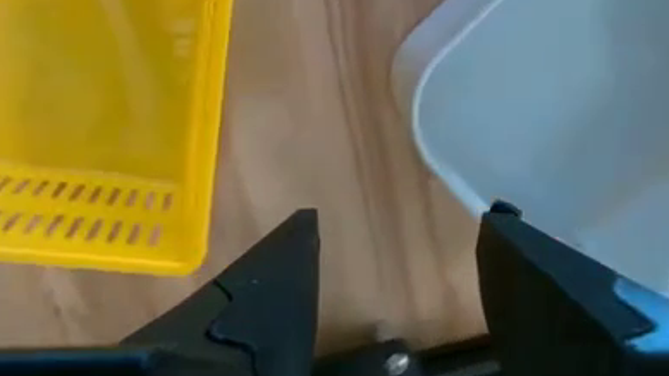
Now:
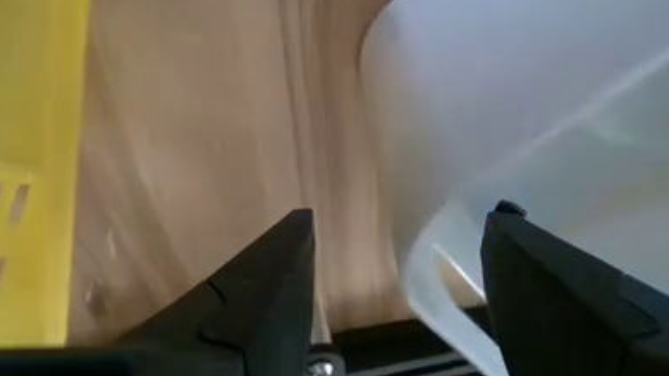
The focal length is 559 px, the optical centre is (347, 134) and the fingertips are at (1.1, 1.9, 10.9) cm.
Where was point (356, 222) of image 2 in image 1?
[411, 235]
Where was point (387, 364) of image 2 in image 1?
[463, 366]
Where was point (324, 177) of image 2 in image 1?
[378, 187]
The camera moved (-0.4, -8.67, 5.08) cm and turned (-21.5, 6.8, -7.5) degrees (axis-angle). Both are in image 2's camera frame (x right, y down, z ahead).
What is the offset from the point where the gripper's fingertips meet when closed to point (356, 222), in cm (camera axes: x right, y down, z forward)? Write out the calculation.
In image 1: (411, 235)
Lens distortion: small
Without the rotation = (411, 235) rotated by (21.5, -6.8, 7.5) degrees = (344, 26)
Parallax in y = 26 - 222 = -196 px
Pixels from centre = 26 - 134 = -108 px
Depth = (focal length × move down - pixels from centre × move ahead) / parallax = (559 × (-8.67) - (-108) × 5.08) / (-196) = (-4846.53 - (-548.64)) / (-196) = -4297.89 / (-196) = 21.9 cm
Right of the camera = (x - centre x) × depth / focal length = (356 - 347) × 21.9 / 559 = 0.4 cm
Down from the camera = (y - centre y) × depth / focal length = (222 - 134) × 21.9 / 559 = 3.4 cm
From the fingertips = (right, down, depth) - fingertips = (0.4, 3.4, 21.9) - (1.1, 1.9, 10.9) = (-0.7, 1.5, 11.0) cm
Between the fingers? no
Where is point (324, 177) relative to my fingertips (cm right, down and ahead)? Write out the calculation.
In image 1: (378, 187)
Lens distortion: small
Without the rotation = (378, 187) rotated by (21.5, -6.8, 7.5) degrees = (318, -28)
Parallax in y = -28 - 177 = -205 px
Pixels from centre = -28 - 134 = -162 px
Depth = (focal length × move down - pixels from centre × move ahead) / parallax = (559 × (-8.67) - (-162) × 5.08) / (-205) = (-4846.53 - (-822.96)) / (-205) = -4023.57 / (-205) = 19.6 cm
Right of the camera = (x - centre x) × depth / focal length = (324 - 347) × 19.6 / 559 = -0.8 cm
Down from the camera = (y - centre y) × depth / focal length = (177 - 134) × 19.6 / 559 = 1.5 cm
From the fingertips = (right, down, depth) - fingertips = (-0.8, 1.5, 19.6) - (1.1, 1.9, 10.9) = (-1.9, -0.4, 8.7) cm
Between the fingers? no
